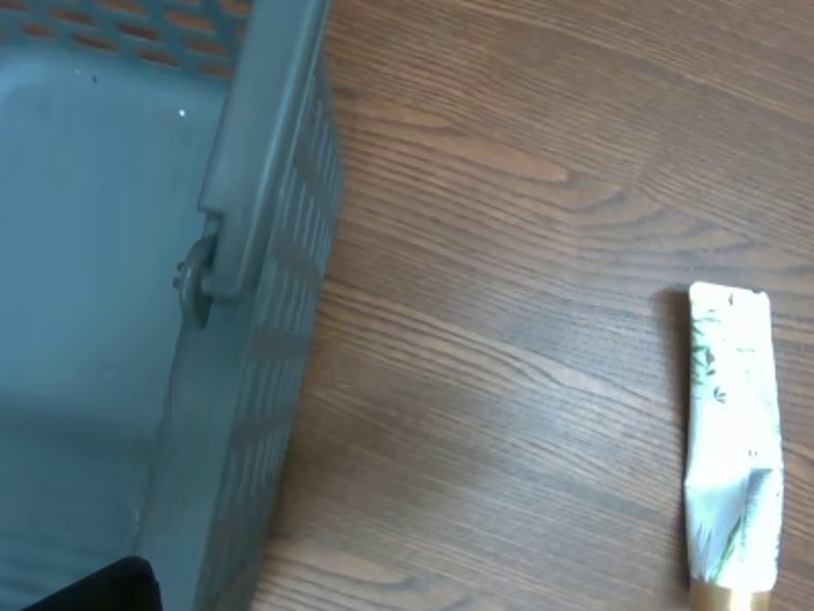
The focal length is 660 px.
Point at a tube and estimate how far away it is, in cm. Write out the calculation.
Pixel: (735, 445)
Endpoints: (688, 458), (782, 458)
Apparent span = 782 - 688 = 94 px
Actual span: about 5.5 cm
Depth = focal length * actual span / apparent span = 660 * 5.5 / 94 = 38.6 cm
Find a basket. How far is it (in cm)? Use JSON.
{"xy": [94, 155], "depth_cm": 40.5}
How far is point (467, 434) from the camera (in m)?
0.430
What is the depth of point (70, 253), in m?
0.403
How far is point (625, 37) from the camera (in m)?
0.445
